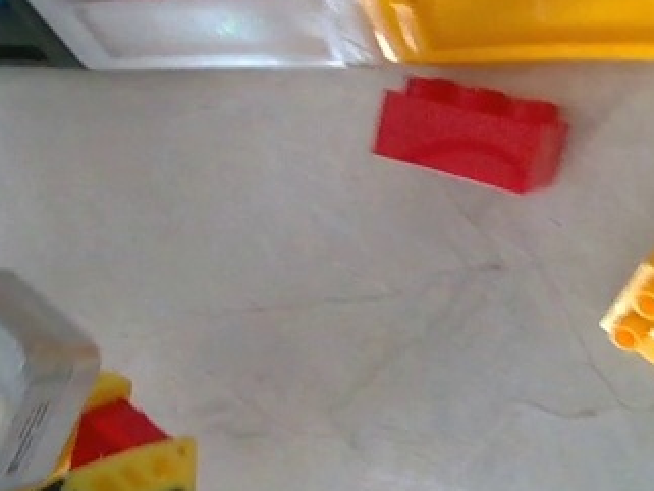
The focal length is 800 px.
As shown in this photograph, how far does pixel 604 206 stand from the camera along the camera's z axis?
0.791ft

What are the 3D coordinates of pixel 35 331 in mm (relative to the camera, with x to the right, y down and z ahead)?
(-63, 19, 170)

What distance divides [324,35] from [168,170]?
0.373 feet

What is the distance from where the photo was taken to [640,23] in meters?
0.196

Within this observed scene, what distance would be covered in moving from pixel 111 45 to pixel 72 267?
121 millimetres

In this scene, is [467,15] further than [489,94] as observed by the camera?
No

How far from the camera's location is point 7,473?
0.566ft

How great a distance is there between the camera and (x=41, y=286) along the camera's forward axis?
1.223 feet

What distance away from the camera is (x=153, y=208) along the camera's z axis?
331 millimetres

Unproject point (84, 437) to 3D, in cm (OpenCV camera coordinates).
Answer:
(-8.0, 6.3, 25.7)

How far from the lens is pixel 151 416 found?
34.9 cm

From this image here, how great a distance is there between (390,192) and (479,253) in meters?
0.037

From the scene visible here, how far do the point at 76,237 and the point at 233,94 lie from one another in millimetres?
108

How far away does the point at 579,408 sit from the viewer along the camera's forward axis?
0.828ft

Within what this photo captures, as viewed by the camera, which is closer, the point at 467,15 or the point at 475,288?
the point at 467,15

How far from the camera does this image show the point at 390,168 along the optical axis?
0.274m

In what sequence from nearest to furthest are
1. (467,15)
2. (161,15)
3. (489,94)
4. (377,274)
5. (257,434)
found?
(467,15) → (489,94) → (161,15) → (377,274) → (257,434)

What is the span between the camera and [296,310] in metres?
0.302

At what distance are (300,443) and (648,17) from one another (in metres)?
0.194

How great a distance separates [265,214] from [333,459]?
97 mm

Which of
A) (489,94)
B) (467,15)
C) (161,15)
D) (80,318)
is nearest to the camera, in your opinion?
(467,15)

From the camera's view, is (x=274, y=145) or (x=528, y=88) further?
(x=274, y=145)

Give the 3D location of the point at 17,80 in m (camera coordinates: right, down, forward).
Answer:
(-0.140, -0.074, 0.361)
